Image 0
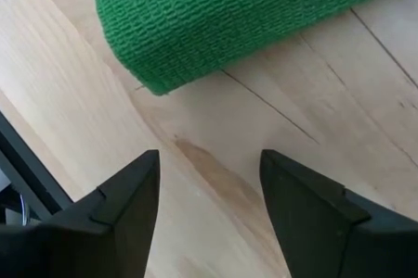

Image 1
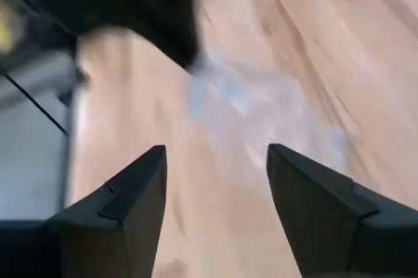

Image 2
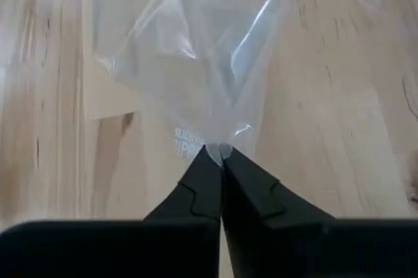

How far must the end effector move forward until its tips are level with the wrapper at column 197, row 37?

3.6 inches

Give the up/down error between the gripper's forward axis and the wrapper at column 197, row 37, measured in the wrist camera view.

up 1.3 inches

